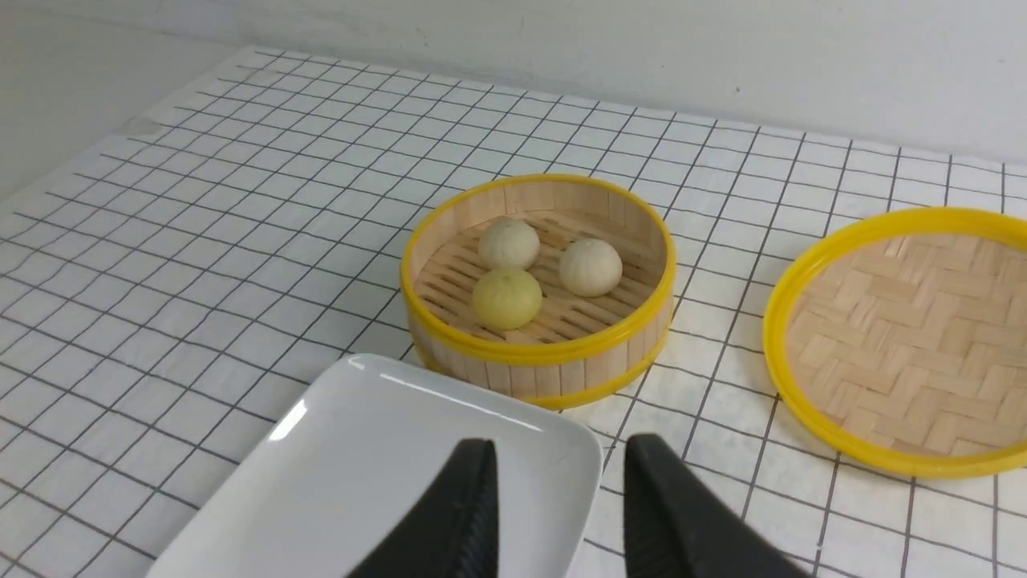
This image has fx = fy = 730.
From the image, the width of the steamer basket at <562, 362> is estimated at 23 centimetres.
